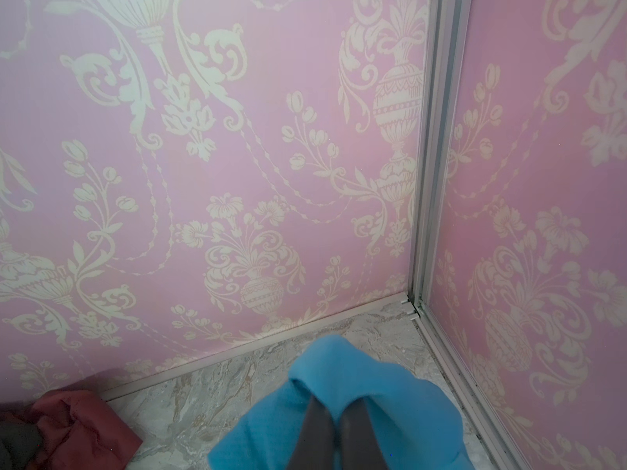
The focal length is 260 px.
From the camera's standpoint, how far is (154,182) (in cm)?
36.2

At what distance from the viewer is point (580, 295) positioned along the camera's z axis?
0.796 feet

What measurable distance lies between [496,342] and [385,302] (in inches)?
9.01

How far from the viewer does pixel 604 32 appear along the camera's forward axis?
175 mm

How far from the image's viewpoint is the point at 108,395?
22.32 inches

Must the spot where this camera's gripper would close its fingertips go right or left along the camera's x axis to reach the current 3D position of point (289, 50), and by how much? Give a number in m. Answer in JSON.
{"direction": "left", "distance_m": 0.033}

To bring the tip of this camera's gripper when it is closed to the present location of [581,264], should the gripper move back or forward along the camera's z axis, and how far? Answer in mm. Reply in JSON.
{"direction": "forward", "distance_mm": 139}

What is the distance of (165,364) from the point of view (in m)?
0.577

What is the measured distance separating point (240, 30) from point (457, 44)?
10.11 inches

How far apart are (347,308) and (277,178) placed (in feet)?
1.128

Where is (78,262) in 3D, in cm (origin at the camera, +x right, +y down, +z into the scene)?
(-33.6, 3.6, 40.8)

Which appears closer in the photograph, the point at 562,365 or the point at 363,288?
the point at 562,365

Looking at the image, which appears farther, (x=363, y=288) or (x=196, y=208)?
(x=363, y=288)

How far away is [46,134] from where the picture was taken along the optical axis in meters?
0.312

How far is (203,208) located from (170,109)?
5.06 inches

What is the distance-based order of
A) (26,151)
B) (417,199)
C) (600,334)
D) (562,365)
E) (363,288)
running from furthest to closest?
(363,288), (417,199), (26,151), (562,365), (600,334)

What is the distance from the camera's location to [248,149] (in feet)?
1.176

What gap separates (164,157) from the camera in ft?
1.136

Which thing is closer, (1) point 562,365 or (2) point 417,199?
(1) point 562,365

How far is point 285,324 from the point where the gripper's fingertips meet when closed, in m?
0.516

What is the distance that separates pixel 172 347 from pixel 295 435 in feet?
1.822

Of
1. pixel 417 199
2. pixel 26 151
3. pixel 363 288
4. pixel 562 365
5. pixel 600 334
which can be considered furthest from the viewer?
pixel 363 288

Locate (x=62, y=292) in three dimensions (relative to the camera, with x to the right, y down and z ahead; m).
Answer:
(-0.377, 0.081, 0.432)

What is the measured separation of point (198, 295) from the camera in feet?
1.601

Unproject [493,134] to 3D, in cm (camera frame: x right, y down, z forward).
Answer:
(21.6, -11.3, 29.6)

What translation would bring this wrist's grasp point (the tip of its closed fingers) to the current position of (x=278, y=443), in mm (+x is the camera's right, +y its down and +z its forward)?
(-18, 16, -5)

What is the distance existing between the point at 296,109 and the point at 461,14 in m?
0.220
